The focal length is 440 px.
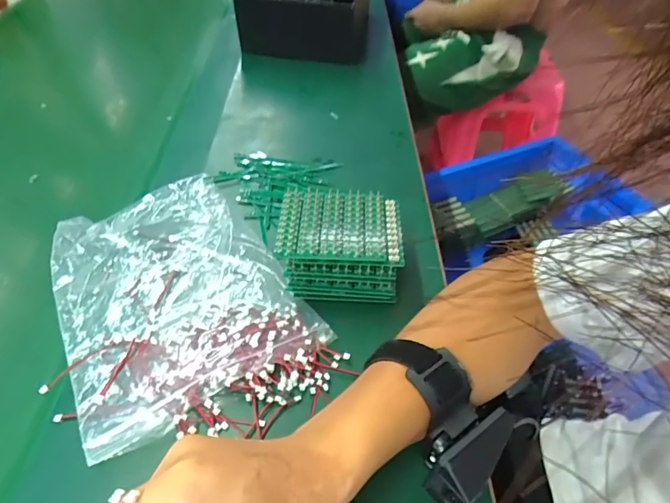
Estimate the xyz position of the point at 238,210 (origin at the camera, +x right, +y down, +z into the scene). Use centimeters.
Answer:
(-9.7, -4.1, 46.5)

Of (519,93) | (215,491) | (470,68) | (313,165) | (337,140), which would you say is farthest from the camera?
(519,93)

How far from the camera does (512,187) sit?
97.2 cm

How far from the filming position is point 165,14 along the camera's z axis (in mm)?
1152

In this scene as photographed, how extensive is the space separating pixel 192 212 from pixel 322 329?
0.637 feet

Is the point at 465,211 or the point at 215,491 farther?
the point at 465,211

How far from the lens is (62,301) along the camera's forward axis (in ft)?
1.244

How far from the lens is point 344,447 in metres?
0.234

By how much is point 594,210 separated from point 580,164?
116 millimetres

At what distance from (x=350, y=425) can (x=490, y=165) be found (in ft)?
2.781

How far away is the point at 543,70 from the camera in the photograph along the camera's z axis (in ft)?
4.309

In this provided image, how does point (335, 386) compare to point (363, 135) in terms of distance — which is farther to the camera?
point (363, 135)

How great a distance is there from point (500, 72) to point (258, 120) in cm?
91.1

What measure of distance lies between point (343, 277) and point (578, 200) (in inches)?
33.12

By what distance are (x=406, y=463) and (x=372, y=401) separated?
0.204 feet

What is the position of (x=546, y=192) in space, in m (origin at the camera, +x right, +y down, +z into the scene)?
(0.477, -0.133, 0.959)

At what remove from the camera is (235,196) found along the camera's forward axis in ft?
1.571

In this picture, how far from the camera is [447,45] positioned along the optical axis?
116.0 cm

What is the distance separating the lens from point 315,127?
1.990 feet

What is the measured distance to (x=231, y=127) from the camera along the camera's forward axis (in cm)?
57.4

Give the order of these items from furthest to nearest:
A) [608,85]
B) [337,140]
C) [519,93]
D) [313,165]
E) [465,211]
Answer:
[608,85] > [519,93] > [465,211] > [337,140] > [313,165]

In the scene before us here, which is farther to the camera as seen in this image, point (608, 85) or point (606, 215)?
point (608, 85)

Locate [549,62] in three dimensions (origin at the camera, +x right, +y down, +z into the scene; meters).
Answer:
(0.692, -0.611, 1.372)
